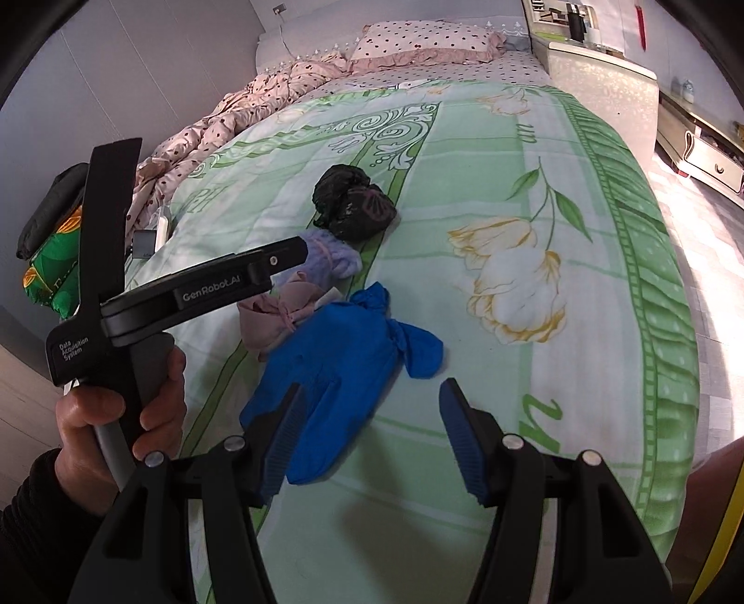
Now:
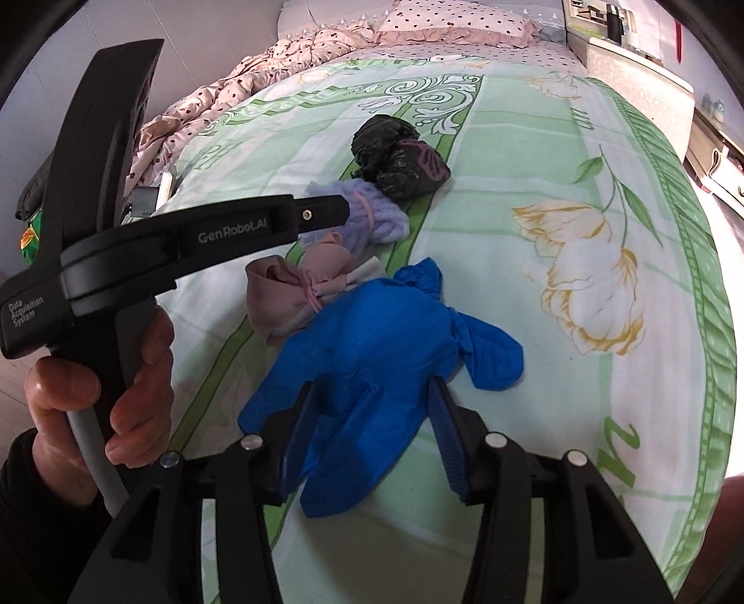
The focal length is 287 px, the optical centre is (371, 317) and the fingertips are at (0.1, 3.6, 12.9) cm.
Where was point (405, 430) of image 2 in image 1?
[359, 413]
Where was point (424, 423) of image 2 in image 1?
[373, 407]
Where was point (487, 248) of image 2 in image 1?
[426, 268]
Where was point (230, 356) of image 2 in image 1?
[231, 371]
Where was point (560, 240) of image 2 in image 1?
[486, 254]
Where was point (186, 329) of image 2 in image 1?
[193, 353]
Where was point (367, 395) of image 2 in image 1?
[329, 389]
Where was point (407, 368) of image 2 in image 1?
[357, 367]
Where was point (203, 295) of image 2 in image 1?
[205, 326]
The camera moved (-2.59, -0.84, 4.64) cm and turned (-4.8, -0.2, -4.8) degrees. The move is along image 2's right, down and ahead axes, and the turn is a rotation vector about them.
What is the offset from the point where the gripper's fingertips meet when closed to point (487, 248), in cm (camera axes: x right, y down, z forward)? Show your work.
Same point in image 1: (426, 268)
Lens distortion: too large to triangulate
Depth ≈ 16.1 cm
Right of the camera ≈ 7.0 cm
Down from the camera ≈ -4.2 cm
Offset = (right, down, depth) − fingertips = (7.0, -4.2, 16.1) − (0.1, 3.6, 12.9) = (6.9, -7.8, 3.2) cm
Would the fingertips close on that exact spot? no
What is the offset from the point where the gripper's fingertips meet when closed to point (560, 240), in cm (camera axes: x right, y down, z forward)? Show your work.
Same point in image 1: (486, 254)
Lens distortion: too large to triangulate
Depth ≈ 14.4 cm
Right of the camera ≈ 11.6 cm
Down from the camera ≈ -4.7 cm
Offset = (right, down, depth) − fingertips = (11.6, -4.7, 14.4) − (0.1, 3.6, 12.9) = (11.5, -8.3, 1.5) cm
Would the fingertips close on that exact spot? no
